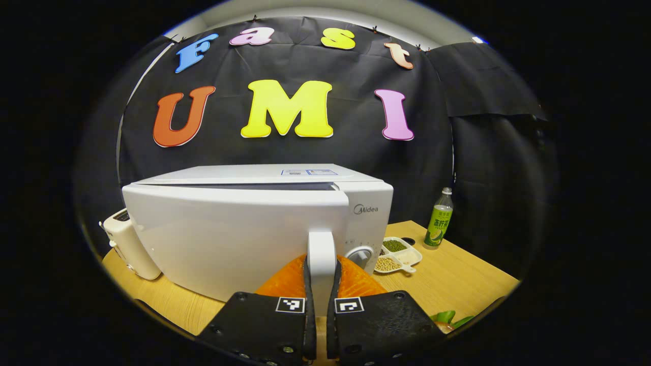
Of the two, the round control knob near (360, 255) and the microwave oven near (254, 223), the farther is the round control knob.
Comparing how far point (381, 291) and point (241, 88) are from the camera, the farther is point (241, 88).
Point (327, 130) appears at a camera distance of 59 cm.
